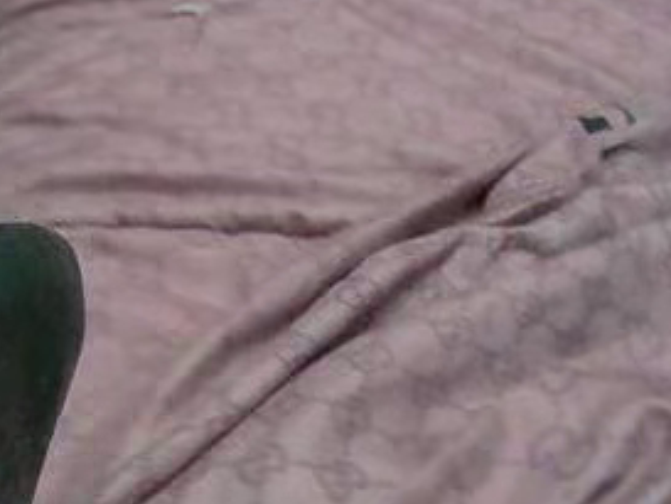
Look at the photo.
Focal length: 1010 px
> Which is the more distant of the spot at (394, 129) and the spot at (13, 470)?
The spot at (394, 129)
> Need depth of the spot at (133, 158) from the camera. Report lengths in centimetres.
32.9 cm
> i need the depth for the spot at (18, 200)
Report lengths in centimetres.
31.6 cm
> Which is the far one, the spot at (43, 352) or the spot at (576, 264)?
The spot at (576, 264)
> what depth is the spot at (448, 249) at
Report lengths in centimetres.
27.4 cm
> Judging from the image, how far is the spot at (13, 470) from the spot at (18, 200)? Report lengths in centimetres.
24.4 cm
